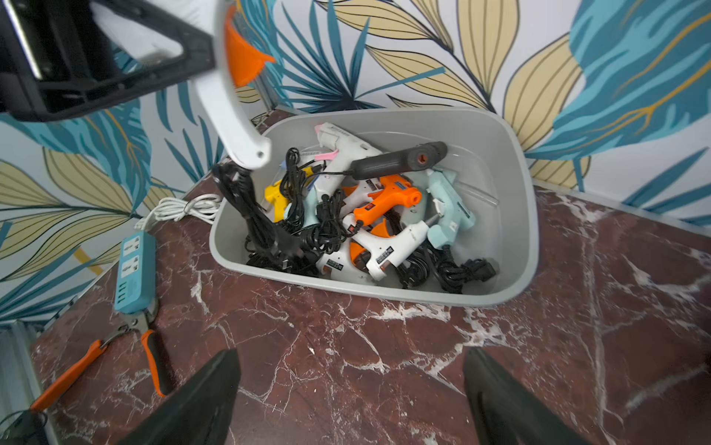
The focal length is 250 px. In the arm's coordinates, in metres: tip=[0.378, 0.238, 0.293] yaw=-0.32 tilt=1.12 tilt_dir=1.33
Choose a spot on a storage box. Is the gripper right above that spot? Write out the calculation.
Storage box: pixel (528, 200)
Spot straight below the gripper: (387, 403)
Error right in the picture ≈ 0.202 m
Error up in the picture ≈ 0.195 m
Picture right, in the arm's axes = (cos(yaw), sin(yaw)) = (cos(-0.32), sin(-0.32)) = (0.949, -0.315)
Picture up, in the arm's axes = (-sin(yaw), cos(yaw)) = (0.315, 0.949)
Move = error right * picture right + error up * picture up = 0.202 * (0.949, -0.315) + 0.195 * (0.315, 0.949) = (0.253, 0.121) m
Target = tip + move = (0.378, 0.238) + (0.253, 0.121) = (0.631, 0.359) m
Length of the move = sqrt(0.253^2 + 0.121^2) = 0.280 m
Lined up (within 0.02 m)? 0.280 >= 0.02, so no
